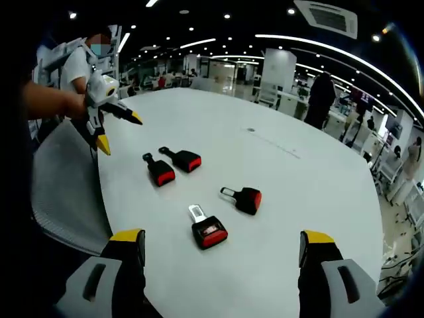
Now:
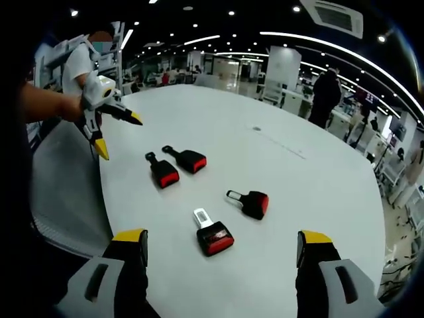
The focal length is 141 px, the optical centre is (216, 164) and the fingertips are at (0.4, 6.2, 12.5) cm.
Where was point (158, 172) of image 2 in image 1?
[154, 171]
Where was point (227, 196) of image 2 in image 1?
[221, 193]
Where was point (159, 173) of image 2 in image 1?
[156, 172]
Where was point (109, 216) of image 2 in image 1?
[108, 215]
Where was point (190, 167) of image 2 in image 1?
[185, 167]
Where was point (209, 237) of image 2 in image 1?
[203, 230]
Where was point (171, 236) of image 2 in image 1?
[168, 232]
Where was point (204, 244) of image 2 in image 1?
[199, 237]
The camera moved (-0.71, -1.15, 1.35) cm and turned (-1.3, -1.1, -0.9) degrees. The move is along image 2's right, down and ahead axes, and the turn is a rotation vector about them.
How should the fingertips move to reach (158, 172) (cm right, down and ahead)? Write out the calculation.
Match in image 1: (154, 171)
Lens distortion: small
Without the rotation = (154, 171) rotated by (1.3, 1.1, 0.9) degrees = (157, 167)
Parallax in y = 167 − 172 = -5 px, too small to triangulate
Depth by eye ≈ 29.8 cm
Right of the camera ≈ -13.2 cm
Down from the camera ≈ 1.8 cm
From the fingertips = (right, down, depth) − fingertips = (-13.2, 1.8, 29.8) − (0.4, 6.2, 12.5) = (-13.6, -4.4, 17.3) cm
Between the fingers? no
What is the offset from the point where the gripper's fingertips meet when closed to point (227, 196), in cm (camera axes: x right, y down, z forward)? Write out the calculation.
Match in image 1: (221, 193)
Lens distortion: small
Without the rotation = (221, 193) rotated by (1.3, 1.1, 0.9) degrees = (223, 190)
Parallax in y = 190 − 196 = -6 px, too small to triangulate
Depth by eye ≈ 29.9 cm
Right of the camera = (x − centre x) × depth ÷ focal length = (227 − 216) × 29.9 ÷ 141 = 2.3 cm
Down from the camera = (y − centre y) × depth ÷ focal length = (196 − 164) × 29.9 ÷ 141 = 6.8 cm
From the fingertips = (right, down, depth) − fingertips = (2.3, 6.8, 29.9) − (0.4, 6.2, 12.5) = (1.9, 0.6, 17.4) cm
Between the fingers? no
